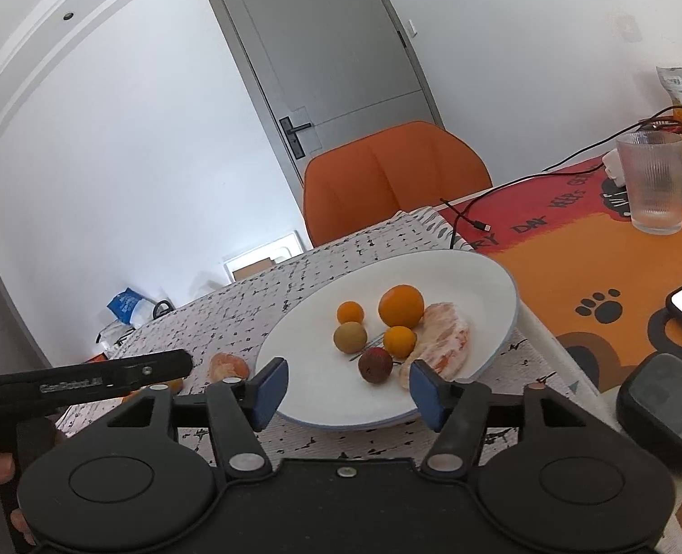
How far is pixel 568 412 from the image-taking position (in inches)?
2.59

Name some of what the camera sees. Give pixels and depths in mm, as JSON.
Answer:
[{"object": "orange mat", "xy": [563, 258], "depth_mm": 283}, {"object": "dark red fruit", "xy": [375, 365], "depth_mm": 224}, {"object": "white plate", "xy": [482, 276], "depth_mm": 249}, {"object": "small orange", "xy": [350, 313], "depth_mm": 304}, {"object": "peeled citrus segment", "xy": [446, 343], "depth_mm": 207}, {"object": "large orange", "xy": [402, 306], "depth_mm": 262}]

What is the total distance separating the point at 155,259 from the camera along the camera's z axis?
1853mm

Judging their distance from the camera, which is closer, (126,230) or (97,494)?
(97,494)

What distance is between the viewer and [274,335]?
0.292 m

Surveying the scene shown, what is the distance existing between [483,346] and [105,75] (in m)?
2.310

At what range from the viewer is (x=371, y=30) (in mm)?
1433

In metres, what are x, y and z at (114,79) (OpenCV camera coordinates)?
(-1.357, -1.184, 1.408)

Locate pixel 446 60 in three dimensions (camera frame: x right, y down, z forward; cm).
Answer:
(45.2, -94.8, 120.1)

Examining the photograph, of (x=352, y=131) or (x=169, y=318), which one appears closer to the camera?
(x=169, y=318)

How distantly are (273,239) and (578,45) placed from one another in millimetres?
1665

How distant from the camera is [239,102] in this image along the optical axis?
5.095 ft

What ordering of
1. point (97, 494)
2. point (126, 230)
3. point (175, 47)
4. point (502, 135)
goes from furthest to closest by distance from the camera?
point (126, 230), point (175, 47), point (502, 135), point (97, 494)

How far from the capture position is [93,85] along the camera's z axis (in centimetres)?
139.5

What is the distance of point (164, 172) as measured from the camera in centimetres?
166.4

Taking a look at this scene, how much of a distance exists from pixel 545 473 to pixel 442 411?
0.041 meters

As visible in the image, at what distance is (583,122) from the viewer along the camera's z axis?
0.611 m

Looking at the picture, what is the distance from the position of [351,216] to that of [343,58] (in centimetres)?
120.4
